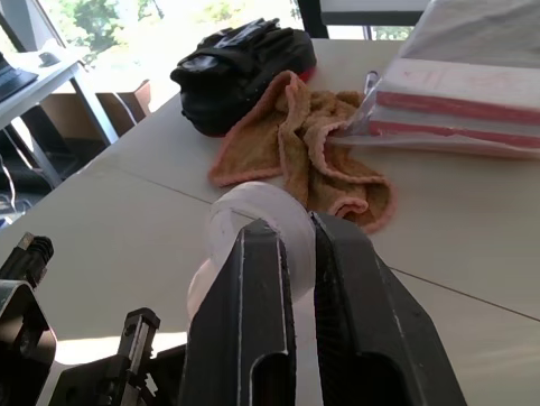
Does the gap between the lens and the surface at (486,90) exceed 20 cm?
Yes
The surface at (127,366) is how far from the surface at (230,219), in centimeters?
About 8.7 cm
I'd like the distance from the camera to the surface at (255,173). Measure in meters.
About 0.534 m
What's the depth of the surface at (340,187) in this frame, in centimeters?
About 45.5 cm
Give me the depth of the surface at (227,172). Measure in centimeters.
About 55.5 cm
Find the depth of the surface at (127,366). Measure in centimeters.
About 16.2 cm
